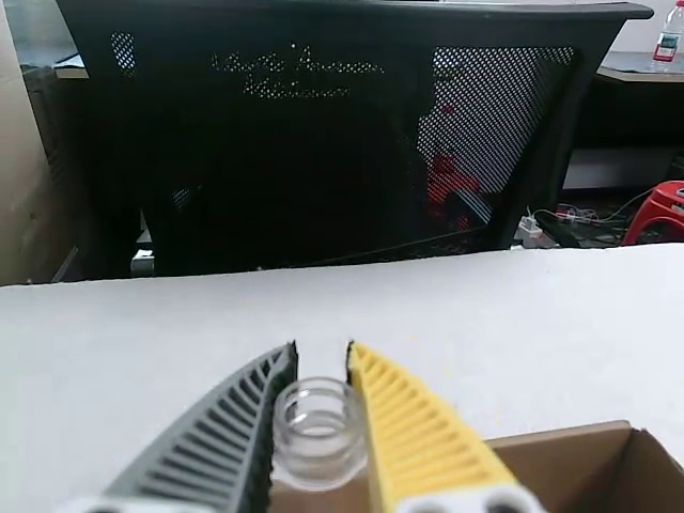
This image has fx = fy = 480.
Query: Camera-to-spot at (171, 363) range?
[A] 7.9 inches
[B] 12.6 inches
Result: [B] 12.6 inches
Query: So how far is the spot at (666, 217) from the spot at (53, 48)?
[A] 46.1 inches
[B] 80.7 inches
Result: [B] 80.7 inches
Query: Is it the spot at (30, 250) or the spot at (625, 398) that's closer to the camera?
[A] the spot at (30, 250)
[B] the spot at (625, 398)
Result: [B] the spot at (625, 398)
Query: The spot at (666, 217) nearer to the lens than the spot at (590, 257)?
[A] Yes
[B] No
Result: [B] No
